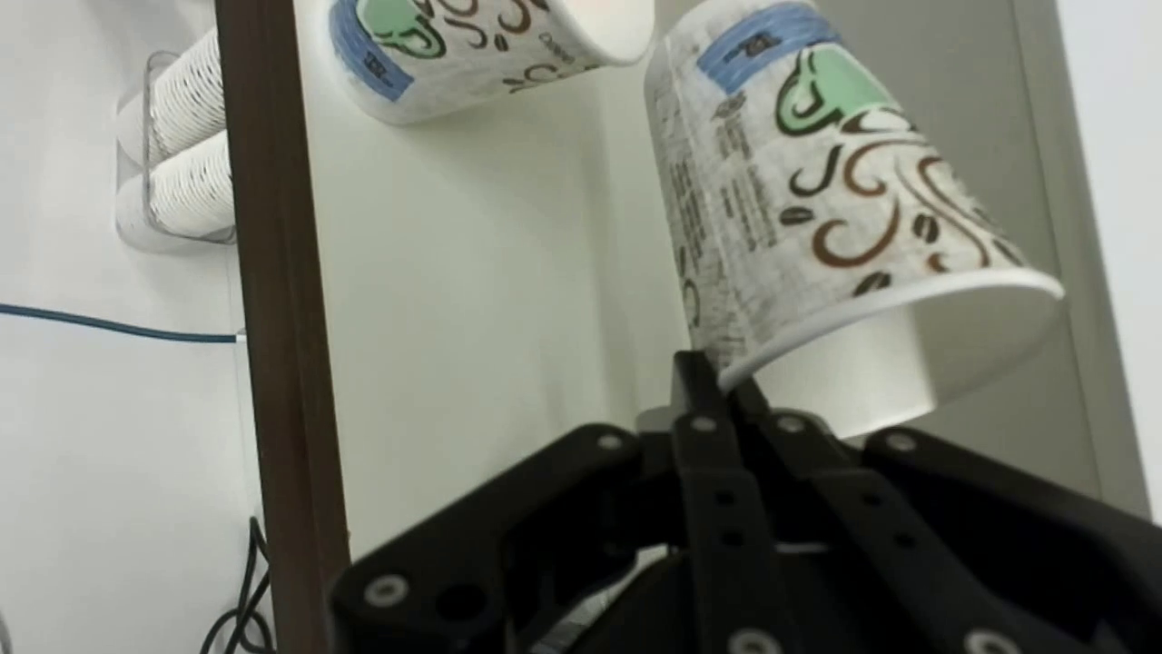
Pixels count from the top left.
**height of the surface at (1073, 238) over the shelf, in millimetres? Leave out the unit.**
236

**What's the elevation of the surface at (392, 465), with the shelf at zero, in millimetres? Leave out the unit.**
0

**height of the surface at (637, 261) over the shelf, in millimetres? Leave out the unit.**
0

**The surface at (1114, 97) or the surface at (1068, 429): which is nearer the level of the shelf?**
surface at (1068, 429)

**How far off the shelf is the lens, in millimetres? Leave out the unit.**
225

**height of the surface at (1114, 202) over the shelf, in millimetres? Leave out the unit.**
256

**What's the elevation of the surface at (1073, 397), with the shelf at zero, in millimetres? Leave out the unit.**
224

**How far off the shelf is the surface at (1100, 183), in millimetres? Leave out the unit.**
251

